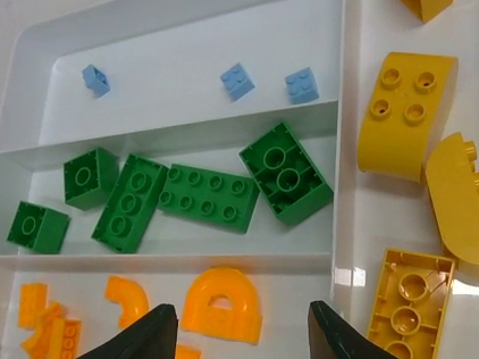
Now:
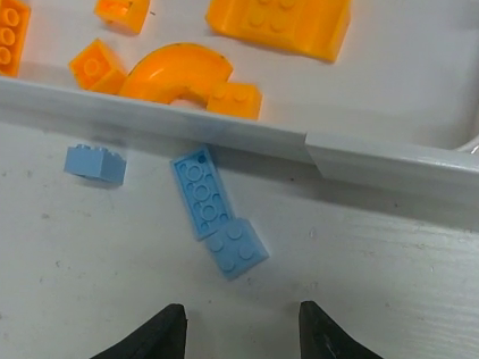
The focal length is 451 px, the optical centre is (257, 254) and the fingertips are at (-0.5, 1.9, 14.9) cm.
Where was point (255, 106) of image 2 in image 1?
out of view
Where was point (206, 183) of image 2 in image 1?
out of view
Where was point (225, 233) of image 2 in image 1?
out of view
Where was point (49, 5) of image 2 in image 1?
[91, 318]
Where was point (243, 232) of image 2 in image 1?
out of view
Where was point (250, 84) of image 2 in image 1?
out of view
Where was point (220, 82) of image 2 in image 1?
out of view
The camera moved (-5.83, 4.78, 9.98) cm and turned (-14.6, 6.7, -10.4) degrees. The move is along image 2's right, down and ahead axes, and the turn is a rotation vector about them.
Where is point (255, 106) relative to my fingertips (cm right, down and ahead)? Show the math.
Same point in image 1: out of view, so can't triangulate
Depth ~ 15.4 cm
Right of the camera = (x - centre x) * depth / focal length = (255 - 257) * 15.4 / 451 = -0.1 cm
Down from the camera = (y - centre y) * depth / focal length = (106 - 254) * 15.4 / 451 = -5.1 cm
Offset = (right, down, depth) - fingertips = (-0.1, -5.1, 15.4) - (-0.5, 1.9, 14.9) = (0.4, -7.0, 0.5) cm
Between the fingers? no
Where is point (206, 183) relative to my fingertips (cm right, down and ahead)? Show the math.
Same point in image 1: out of view, so can't triangulate
Depth ~ 16.7 cm
Right of the camera = (x - centre x) * depth / focal length = (206 - 257) * 16.7 / 451 = -1.9 cm
Down from the camera = (y - centre y) * depth / focal length = (183 - 254) * 16.7 / 451 = -2.6 cm
Offset = (right, down, depth) - fingertips = (-1.9, -2.6, 16.7) - (-0.5, 1.9, 14.9) = (-1.4, -4.5, 1.8) cm
Between the fingers? no
